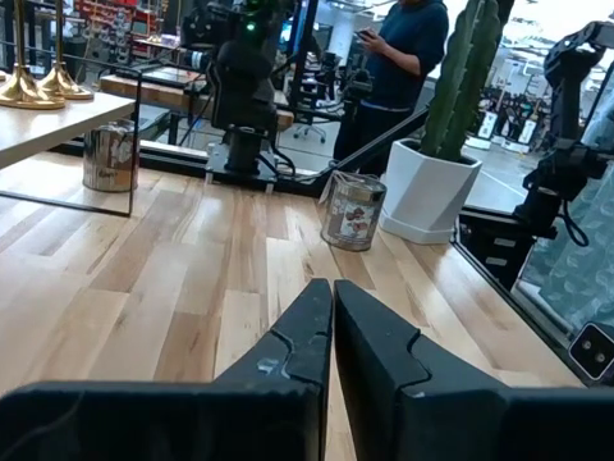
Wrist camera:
Operator: Now determine: the spot at pixel [292, 274] or the spot at pixel [47, 117], which is farther from the camera?
Options: the spot at pixel [292, 274] | the spot at pixel [47, 117]
Robot: the spot at pixel [292, 274]
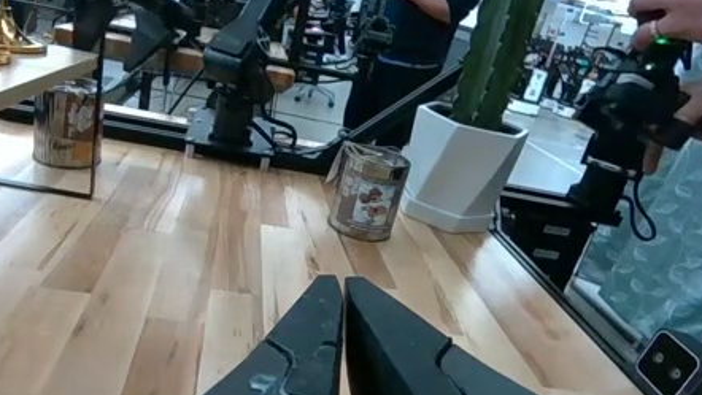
Operator: Now determine: the spot at pixel [153, 379] or the spot at pixel [205, 140], which is farther from the camera?
Options: the spot at pixel [205, 140] | the spot at pixel [153, 379]
Robot: the spot at pixel [205, 140]
